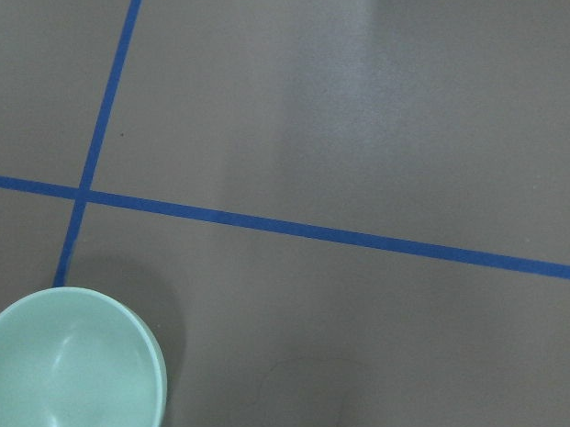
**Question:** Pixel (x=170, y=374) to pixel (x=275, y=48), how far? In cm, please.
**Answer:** 27.9 centimeters

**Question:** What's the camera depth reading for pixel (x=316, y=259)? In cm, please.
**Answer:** 32.9 centimeters

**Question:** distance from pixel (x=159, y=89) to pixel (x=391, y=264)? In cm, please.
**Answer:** 24.2 centimeters

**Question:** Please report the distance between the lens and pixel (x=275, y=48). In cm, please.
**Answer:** 36.3 centimeters

